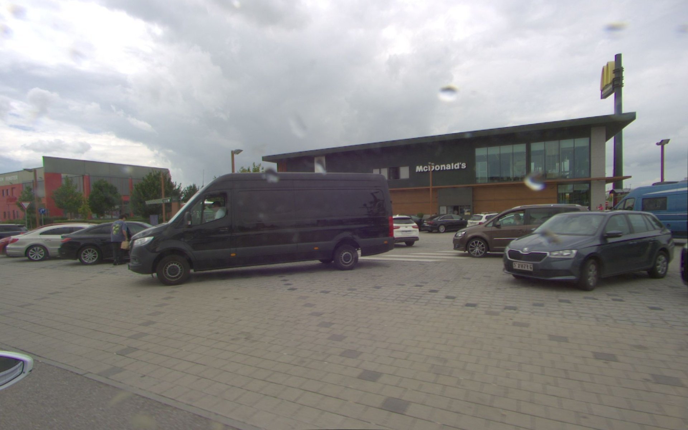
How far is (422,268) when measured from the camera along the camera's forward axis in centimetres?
968

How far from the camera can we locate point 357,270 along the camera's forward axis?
966cm

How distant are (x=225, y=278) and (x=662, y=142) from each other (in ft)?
97.9

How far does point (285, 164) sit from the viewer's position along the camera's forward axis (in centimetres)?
4920

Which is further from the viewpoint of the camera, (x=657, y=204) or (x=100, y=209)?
(x=100, y=209)

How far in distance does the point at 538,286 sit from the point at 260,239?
631 cm

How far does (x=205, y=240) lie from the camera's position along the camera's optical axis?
27.4ft

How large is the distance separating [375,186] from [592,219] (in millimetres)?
5471

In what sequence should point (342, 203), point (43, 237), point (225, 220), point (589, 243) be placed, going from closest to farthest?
point (589, 243)
point (225, 220)
point (342, 203)
point (43, 237)

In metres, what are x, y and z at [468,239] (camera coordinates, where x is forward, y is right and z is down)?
(11.80, 4.15, 0.59)

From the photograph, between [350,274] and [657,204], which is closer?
[350,274]

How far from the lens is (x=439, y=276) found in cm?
844

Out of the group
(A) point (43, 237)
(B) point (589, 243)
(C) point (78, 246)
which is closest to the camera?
(B) point (589, 243)

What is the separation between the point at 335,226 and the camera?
9540mm

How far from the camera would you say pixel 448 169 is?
128 ft

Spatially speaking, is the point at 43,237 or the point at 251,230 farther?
the point at 43,237

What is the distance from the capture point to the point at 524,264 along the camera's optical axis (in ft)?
22.7

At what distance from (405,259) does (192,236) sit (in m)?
6.61

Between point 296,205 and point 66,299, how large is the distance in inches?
201

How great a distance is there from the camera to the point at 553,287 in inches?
272

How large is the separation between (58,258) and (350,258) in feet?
40.5

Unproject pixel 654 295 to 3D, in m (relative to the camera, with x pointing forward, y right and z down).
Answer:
(6.17, 5.44, 1.24)

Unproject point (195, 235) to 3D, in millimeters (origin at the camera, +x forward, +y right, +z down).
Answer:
(8257, -3488, 309)
